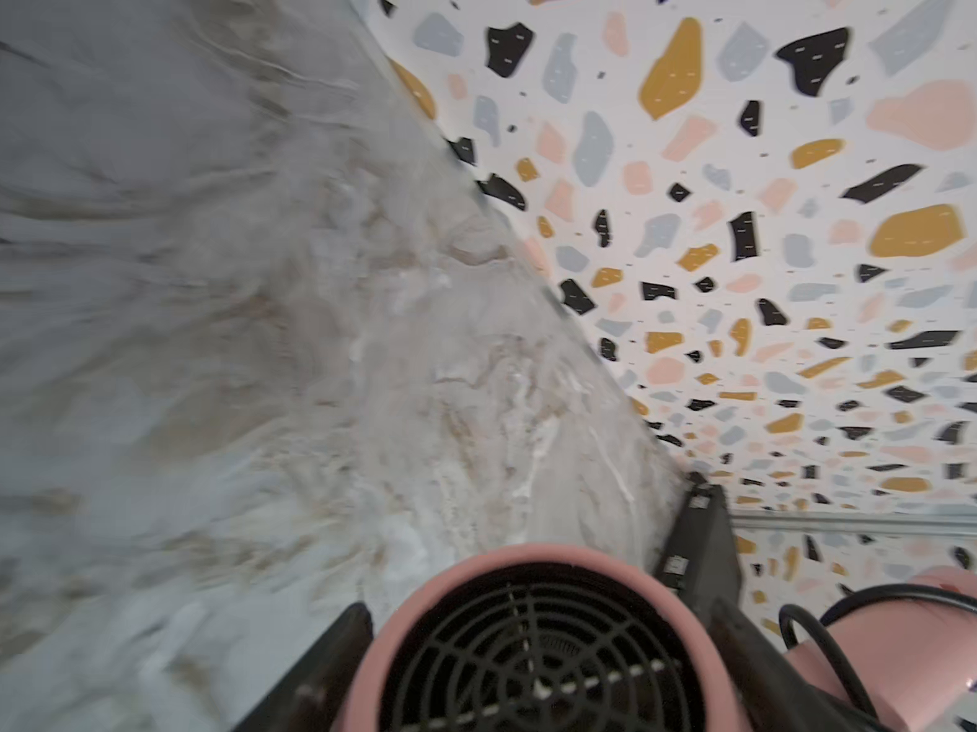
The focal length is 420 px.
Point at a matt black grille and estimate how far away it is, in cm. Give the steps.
Pixel: (545, 656)
Endpoints: (397, 653), (685, 653)
Span in the image = 685 - 397 = 288 px
Real span ~ 4.8 cm
Depth = focal length * real span / span in the image = 420 * 4.8 / 288 = 7.0 cm
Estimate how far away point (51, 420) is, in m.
0.17
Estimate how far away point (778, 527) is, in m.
0.85
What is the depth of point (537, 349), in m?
0.44
